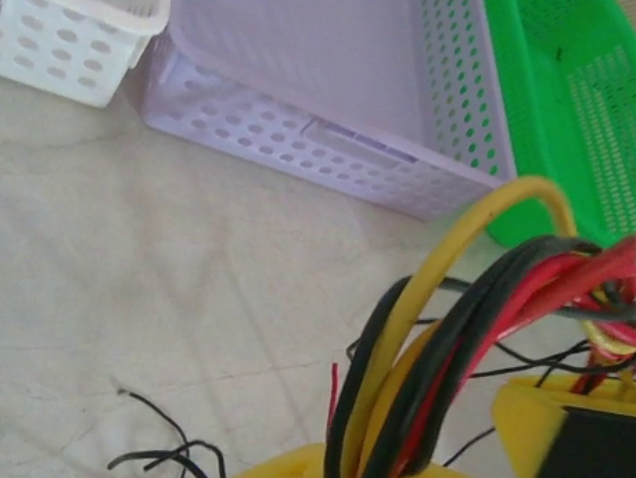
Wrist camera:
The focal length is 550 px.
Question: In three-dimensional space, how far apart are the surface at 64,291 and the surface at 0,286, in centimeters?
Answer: about 2.7 cm

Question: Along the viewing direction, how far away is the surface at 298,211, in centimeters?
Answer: about 37.4 cm

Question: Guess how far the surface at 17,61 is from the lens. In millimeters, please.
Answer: about 283 mm

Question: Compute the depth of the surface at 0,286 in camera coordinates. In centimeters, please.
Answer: about 25.8 cm

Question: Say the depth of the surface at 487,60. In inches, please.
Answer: about 17.2 in

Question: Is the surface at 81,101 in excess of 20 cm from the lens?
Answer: yes

